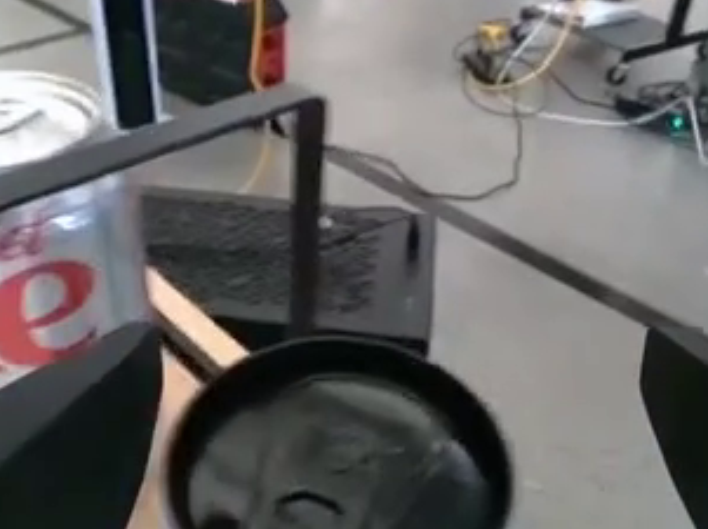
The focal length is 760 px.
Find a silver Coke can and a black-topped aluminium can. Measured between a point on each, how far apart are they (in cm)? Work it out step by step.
Silver Coke can: at (22, 283), depth ≈ 17.5 cm
Black-topped aluminium can: at (339, 473), depth ≈ 11.7 cm
Gap across the image ≈ 7.7 cm
Depth gap = 17.5 - 11.7 = 5.8 cm
Straight-line distance = √(gap across the image² + depth gap²) = √(7.7² + 5.8²) = 9.6 cm
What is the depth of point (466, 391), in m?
0.130
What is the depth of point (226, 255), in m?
0.831
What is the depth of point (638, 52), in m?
2.570
